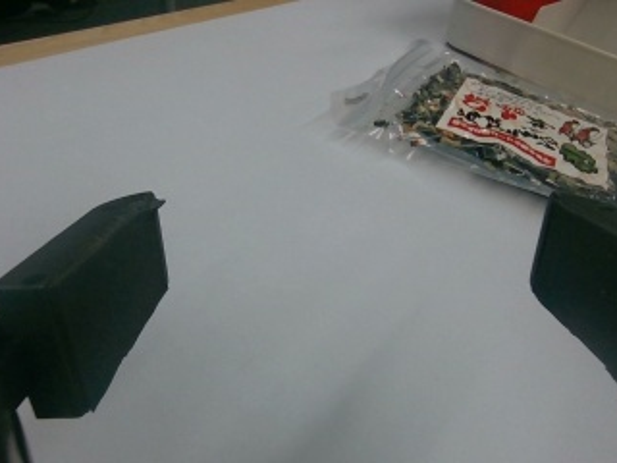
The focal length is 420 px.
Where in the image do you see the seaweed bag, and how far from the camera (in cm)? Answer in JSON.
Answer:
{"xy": [521, 132], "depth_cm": 30.2}

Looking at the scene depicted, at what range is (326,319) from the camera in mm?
194

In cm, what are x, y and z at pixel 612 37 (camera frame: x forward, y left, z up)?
(43.1, -32.3, 20.6)

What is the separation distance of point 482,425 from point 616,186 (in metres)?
0.202

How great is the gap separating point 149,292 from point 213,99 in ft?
0.845

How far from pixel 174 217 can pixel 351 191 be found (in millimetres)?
105

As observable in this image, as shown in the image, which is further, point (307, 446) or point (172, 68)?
point (172, 68)

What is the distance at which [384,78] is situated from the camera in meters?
0.361

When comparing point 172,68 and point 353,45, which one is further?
point 353,45

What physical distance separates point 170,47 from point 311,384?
31.3cm

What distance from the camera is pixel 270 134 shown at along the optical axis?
0.954 ft

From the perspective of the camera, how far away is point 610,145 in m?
0.312

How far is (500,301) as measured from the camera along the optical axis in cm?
21.4

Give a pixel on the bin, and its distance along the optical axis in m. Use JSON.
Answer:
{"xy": [579, 58], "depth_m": 0.350}

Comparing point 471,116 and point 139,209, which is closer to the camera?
point 139,209

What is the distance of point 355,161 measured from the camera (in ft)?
0.924

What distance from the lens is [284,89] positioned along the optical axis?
33.6 centimetres

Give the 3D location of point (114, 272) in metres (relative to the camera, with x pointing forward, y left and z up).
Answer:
(0.072, 0.033, -0.007)

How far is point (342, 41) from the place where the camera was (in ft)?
1.362
